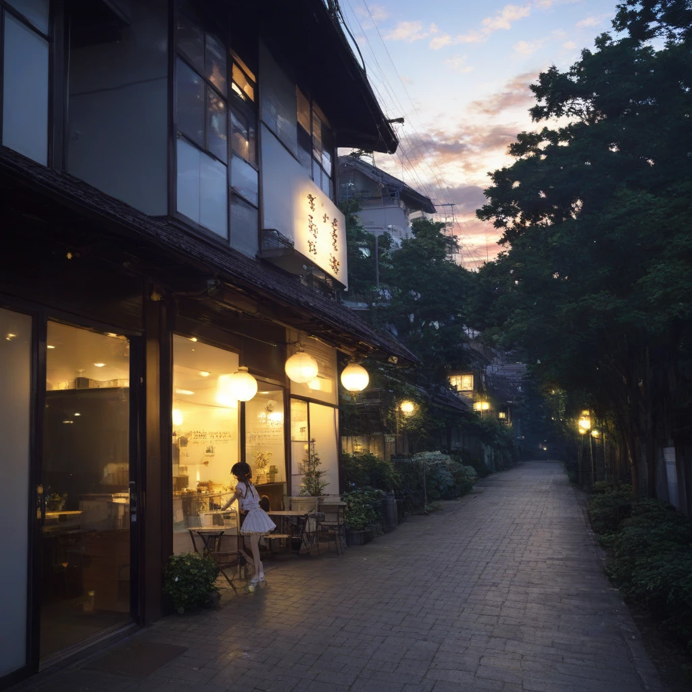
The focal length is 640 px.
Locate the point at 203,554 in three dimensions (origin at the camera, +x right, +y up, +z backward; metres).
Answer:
(-1.87, -2.74, -8.39)

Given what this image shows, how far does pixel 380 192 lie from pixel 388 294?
33.9ft

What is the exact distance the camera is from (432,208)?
144ft

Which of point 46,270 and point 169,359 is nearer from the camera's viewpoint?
point 46,270

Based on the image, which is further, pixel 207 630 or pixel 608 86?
pixel 608 86

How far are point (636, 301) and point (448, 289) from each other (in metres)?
18.3

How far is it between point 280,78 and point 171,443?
8.05 meters

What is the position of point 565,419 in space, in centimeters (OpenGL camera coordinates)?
(1252, -418, -3644)

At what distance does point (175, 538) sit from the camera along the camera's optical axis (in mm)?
8906

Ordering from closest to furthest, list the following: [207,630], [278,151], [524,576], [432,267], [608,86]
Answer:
[207,630], [524,576], [278,151], [608,86], [432,267]

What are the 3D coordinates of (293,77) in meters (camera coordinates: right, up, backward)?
(-1.10, 5.64, -13.41)

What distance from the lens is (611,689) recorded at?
18.1ft

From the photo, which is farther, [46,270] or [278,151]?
[278,151]

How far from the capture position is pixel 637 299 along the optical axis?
12773mm

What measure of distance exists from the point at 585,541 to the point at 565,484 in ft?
67.0

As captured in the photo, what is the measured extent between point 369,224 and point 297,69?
88.1ft

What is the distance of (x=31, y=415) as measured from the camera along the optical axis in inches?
239

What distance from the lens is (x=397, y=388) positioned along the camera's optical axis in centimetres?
2220

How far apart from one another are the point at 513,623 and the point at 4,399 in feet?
19.8

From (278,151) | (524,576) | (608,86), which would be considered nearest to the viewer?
(524,576)

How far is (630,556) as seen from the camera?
9672 mm

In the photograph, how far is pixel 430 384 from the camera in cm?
3222

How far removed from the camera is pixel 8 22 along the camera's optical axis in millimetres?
6734
